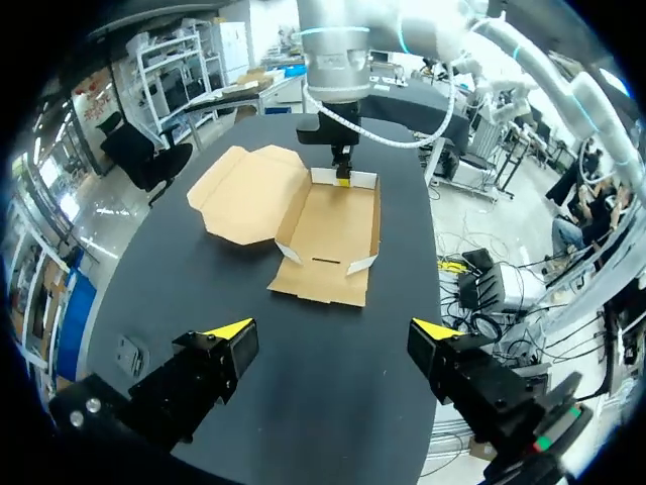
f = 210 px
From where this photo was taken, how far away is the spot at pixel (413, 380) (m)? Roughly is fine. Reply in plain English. The depth of the spot at pixel (413, 380) is 0.24 metres.
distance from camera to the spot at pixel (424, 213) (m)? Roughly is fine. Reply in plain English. The camera is separated from the spot at pixel (424, 213) by 0.41 metres.
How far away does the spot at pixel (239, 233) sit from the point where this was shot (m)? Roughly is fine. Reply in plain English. The depth of the spot at pixel (239, 233) is 0.29 metres.
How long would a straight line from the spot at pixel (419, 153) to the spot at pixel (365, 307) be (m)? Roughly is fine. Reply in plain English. The real-world distance between the spot at pixel (419, 153) and the spot at pixel (365, 307) is approximately 1.98 metres.
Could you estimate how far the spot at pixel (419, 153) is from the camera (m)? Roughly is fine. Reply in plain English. The spot at pixel (419, 153) is at a depth of 1.80 metres.
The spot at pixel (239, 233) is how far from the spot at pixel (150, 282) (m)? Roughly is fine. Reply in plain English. The vector from the spot at pixel (150, 282) to the spot at pixel (239, 233) has a length of 0.25 metres.
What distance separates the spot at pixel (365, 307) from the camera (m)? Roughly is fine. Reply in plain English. The spot at pixel (365, 307) sits 0.30 metres from the camera.
